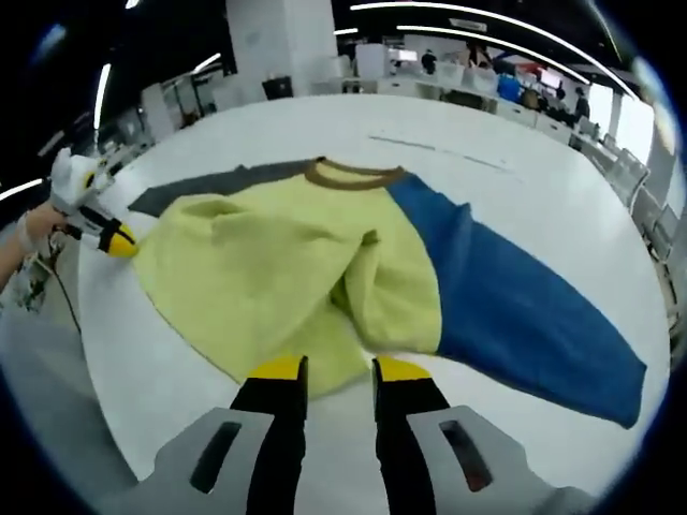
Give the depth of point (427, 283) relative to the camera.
15.8 centimetres
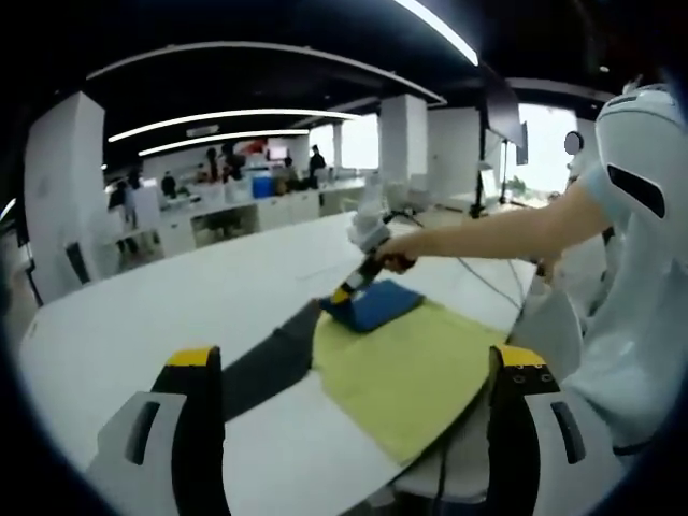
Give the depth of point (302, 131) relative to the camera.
589.3 centimetres
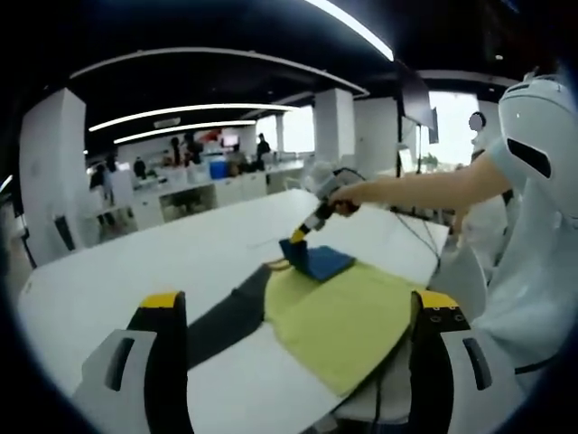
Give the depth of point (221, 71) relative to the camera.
265.3 centimetres
